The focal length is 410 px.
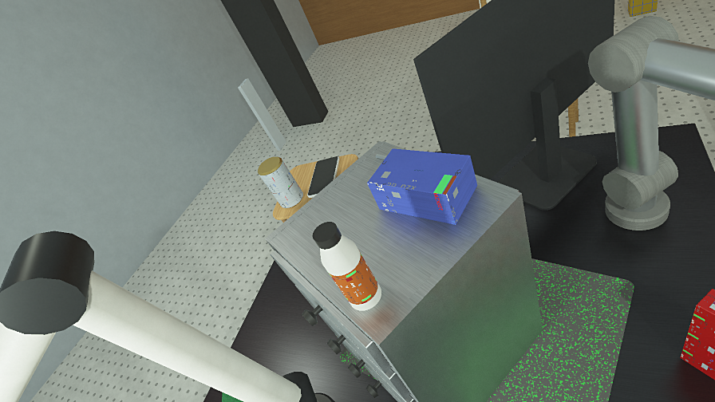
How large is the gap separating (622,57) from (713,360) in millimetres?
498

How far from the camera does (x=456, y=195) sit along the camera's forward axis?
1.814 ft

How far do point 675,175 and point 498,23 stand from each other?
471mm

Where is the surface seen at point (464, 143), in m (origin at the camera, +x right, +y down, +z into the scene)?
(0.221, -0.118, 0.841)

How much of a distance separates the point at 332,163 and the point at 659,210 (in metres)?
0.75

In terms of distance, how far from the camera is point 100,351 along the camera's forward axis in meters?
2.37

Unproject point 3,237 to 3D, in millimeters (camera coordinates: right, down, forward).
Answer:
(-1902, 195, 2191)

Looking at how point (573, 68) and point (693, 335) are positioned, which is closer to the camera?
point (693, 335)

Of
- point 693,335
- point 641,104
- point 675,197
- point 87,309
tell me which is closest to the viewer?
point 87,309

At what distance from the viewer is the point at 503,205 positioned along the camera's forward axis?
0.56 meters

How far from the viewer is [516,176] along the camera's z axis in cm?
110.7

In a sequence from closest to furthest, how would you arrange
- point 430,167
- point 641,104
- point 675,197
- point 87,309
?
1. point 87,309
2. point 430,167
3. point 641,104
4. point 675,197

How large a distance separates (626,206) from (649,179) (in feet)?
0.25

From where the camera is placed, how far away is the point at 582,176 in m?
1.03

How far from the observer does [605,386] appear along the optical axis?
27.62 inches

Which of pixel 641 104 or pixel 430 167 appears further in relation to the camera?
pixel 641 104

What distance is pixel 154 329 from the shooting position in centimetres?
52.6

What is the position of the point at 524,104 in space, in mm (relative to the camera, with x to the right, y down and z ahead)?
(373, -215, 909)

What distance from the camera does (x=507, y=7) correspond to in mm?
764

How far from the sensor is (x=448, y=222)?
1.873 feet

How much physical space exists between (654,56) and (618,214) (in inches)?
14.26

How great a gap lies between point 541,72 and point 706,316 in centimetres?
55.8

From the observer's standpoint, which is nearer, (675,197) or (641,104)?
(641,104)
